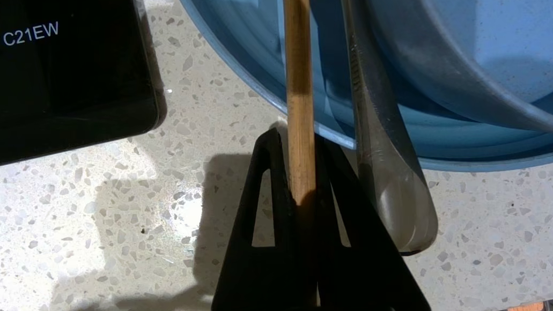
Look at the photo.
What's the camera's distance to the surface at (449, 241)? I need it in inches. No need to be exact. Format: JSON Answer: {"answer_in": 6}
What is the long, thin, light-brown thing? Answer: A wooden stick
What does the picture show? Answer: A black gripper is over a speckled pale countertop, with a wooden stick, a metal utensil, blue dishware and a black device in view.
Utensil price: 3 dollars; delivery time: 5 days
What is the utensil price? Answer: 3 dollars
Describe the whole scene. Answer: A pale speckled countertop holds blue dishware at the top right and a glossy black device at the top left. A thin wooden stick and a shiny metal utensil extend down from the blue dishware. The black fingers of a gripper reach in from the bottom, casting a shadow on the counter.
